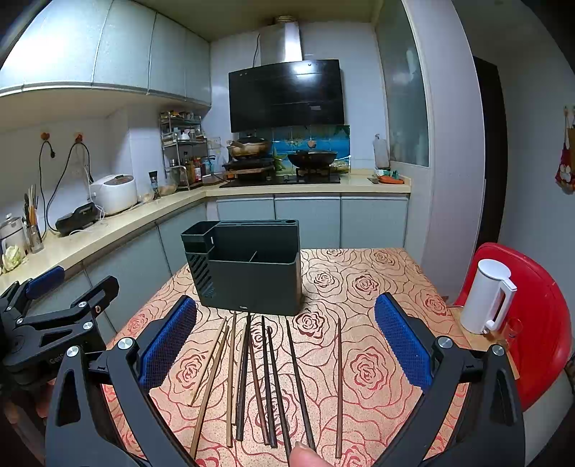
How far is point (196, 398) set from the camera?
0.732 feet

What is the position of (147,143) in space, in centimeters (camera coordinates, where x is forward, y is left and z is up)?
(117.2, 91.8, 61.3)

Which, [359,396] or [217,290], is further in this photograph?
[217,290]

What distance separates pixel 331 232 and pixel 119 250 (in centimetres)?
104.8

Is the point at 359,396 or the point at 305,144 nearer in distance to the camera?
the point at 359,396

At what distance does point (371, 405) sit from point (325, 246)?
3.508 ft

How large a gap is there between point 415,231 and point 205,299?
1006mm

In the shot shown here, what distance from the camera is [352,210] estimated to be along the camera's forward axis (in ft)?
3.767

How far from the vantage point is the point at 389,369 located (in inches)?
9.89

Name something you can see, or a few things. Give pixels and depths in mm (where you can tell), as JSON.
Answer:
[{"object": "rose-patterned tablecloth", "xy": [363, 287], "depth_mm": 455}, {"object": "black utensil holder", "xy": [251, 276], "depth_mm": 372}, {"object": "red chair", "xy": [539, 323]}, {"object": "white kettle", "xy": [488, 294]}]

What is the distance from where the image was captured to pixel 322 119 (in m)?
1.387

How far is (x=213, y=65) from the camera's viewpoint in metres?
1.436

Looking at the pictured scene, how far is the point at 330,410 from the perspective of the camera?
208mm

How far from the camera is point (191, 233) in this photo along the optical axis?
40.2 centimetres

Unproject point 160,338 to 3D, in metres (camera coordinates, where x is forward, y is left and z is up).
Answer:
(0.075, 0.053, -0.044)

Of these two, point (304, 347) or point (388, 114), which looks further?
point (388, 114)

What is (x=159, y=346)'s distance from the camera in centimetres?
7.3

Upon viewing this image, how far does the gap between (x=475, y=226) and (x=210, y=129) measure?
6.494 ft
